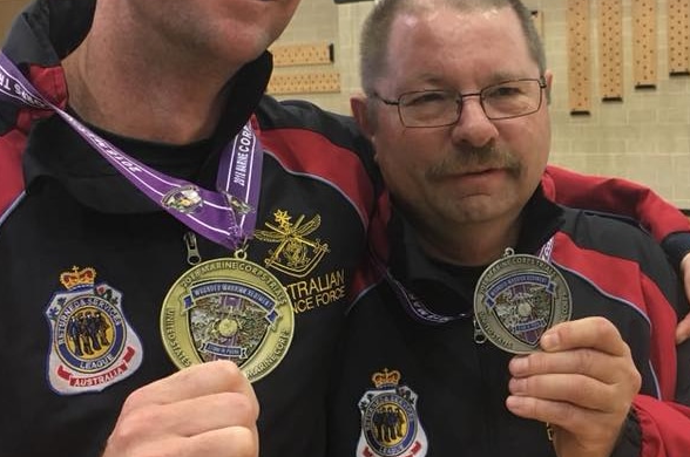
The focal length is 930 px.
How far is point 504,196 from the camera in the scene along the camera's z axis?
156 cm

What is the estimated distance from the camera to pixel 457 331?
162 centimetres

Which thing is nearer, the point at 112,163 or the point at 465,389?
the point at 112,163

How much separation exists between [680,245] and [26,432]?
1222 millimetres

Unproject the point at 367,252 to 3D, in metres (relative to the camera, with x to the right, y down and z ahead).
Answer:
(0.04, 0.04, 1.69)

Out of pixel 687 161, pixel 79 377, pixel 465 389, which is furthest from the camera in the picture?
pixel 687 161

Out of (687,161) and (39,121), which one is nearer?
(39,121)

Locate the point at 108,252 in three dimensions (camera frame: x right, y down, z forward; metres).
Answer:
(-0.34, 0.03, 1.34)

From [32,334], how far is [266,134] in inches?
22.6

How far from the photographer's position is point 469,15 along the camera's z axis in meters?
1.58

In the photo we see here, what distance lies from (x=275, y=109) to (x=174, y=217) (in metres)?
0.42

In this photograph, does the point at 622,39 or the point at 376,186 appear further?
the point at 622,39

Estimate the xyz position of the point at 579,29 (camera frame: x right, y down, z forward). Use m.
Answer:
(2.78, -2.36, 11.20)

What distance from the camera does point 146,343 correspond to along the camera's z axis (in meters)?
1.34

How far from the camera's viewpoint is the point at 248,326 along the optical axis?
1409 millimetres

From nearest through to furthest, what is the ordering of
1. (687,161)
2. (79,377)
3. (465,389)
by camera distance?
(79,377)
(465,389)
(687,161)

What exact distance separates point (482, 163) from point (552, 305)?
26 centimetres

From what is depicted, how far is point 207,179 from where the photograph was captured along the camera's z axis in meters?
1.46

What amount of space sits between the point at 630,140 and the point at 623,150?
0.15m

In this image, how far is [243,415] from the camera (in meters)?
0.99

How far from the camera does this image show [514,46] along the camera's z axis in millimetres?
1595

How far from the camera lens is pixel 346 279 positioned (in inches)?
63.6

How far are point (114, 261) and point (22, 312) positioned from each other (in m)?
0.15
